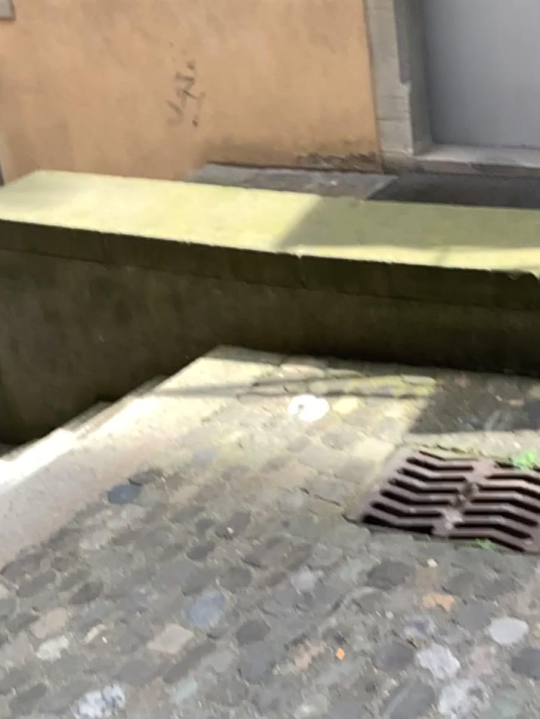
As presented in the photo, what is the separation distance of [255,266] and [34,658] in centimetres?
156

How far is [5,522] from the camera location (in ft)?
10.6

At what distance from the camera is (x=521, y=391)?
348cm

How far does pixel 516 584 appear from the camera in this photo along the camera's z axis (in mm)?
2706

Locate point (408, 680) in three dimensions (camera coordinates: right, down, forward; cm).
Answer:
(28, 64, 248)

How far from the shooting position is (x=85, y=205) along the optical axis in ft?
14.4

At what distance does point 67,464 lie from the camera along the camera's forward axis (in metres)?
3.48

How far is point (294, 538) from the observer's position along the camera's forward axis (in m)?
3.01

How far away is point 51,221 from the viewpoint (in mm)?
4288

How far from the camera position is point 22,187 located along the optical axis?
4667 millimetres

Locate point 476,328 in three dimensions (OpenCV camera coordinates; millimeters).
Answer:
(608, -88, 3548)

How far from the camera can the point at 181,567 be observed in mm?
2961

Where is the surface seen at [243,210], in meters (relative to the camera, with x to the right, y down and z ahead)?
(-0.09, -0.51, 4.13)
